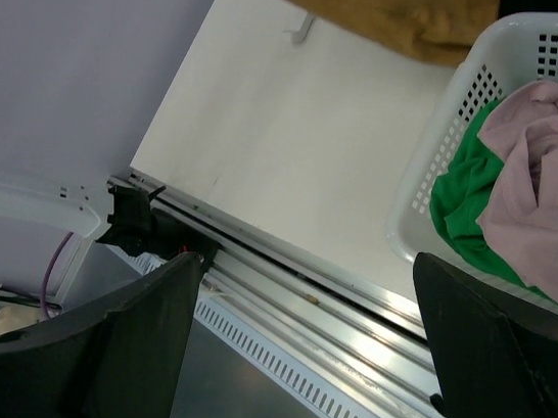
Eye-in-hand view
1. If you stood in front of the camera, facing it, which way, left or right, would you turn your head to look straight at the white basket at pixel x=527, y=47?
left
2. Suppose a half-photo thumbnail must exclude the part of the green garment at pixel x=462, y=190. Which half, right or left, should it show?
left
